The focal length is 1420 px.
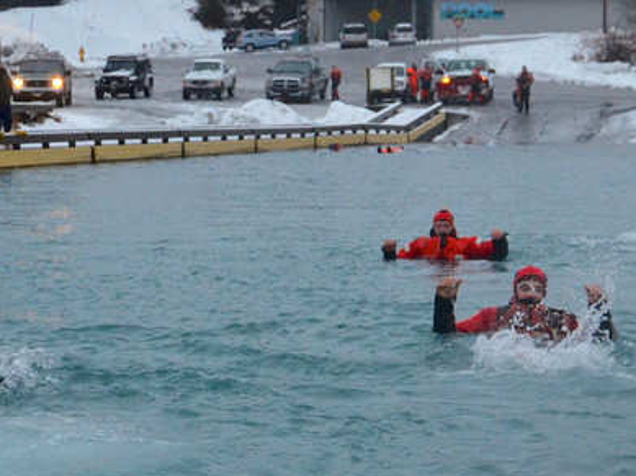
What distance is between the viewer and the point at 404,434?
1010 cm

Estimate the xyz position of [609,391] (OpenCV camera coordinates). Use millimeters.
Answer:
(2295, 1211, 11250)

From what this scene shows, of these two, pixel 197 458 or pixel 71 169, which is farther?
pixel 71 169

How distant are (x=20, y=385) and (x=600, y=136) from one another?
111 feet

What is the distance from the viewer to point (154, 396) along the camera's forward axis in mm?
11208

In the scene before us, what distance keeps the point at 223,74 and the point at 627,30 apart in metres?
32.3

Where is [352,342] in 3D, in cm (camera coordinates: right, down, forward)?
(32, 97, 1321)

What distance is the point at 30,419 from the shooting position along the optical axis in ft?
34.1

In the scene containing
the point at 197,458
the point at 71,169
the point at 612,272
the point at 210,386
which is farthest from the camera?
the point at 71,169

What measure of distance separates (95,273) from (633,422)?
27.2 ft

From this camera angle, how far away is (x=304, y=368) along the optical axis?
12.2 meters

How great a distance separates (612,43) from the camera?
6938 centimetres

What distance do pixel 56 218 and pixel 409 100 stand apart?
1267 inches

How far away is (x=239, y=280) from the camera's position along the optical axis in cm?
1661

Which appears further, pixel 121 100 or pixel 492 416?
pixel 121 100

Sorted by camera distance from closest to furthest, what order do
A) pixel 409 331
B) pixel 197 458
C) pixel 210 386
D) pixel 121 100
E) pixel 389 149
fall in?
pixel 197 458, pixel 210 386, pixel 409 331, pixel 389 149, pixel 121 100

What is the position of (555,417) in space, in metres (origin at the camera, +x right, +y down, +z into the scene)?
(1.75, 1.32, 10.53)

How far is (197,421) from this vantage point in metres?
10.5

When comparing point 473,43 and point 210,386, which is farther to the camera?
point 473,43

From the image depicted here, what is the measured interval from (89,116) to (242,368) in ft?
101

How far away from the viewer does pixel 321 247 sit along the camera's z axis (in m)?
19.2

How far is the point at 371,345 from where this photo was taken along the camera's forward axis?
13.1m

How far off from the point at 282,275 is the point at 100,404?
620 centimetres
